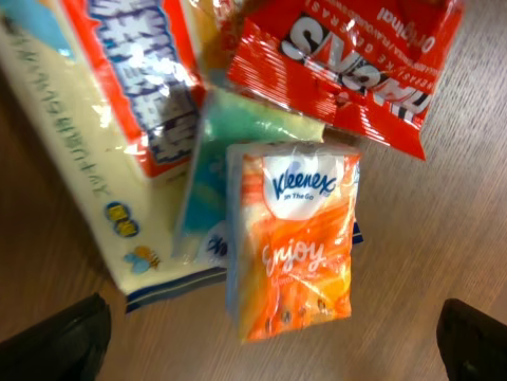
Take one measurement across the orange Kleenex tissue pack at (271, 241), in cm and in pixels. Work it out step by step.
Real size ≈ 5.0 cm
Endpoints: (229, 241), (351, 241)
Apparent size = 351 - 229 = 122 px
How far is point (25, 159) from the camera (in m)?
0.17
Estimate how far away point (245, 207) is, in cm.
12.5
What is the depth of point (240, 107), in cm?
14.2
